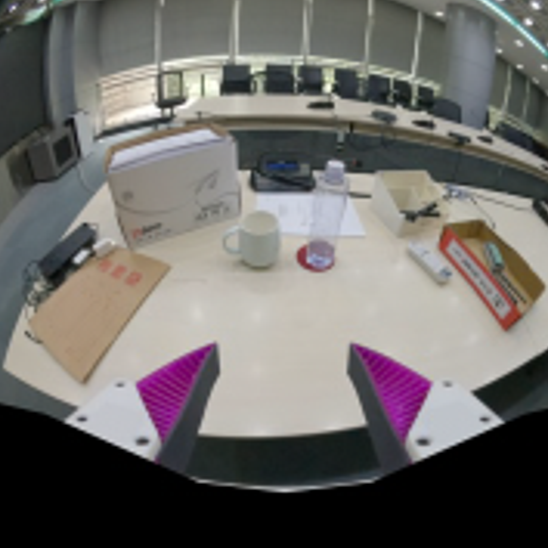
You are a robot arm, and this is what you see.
Depth to the white box at (x=174, y=187), please. Tell me briefly.
Somewhere near 22.5 inches.
How far is the pale table at (x=280, y=329) from where the picture was taken? Tell me briefly.
Maybe 19.2 inches.
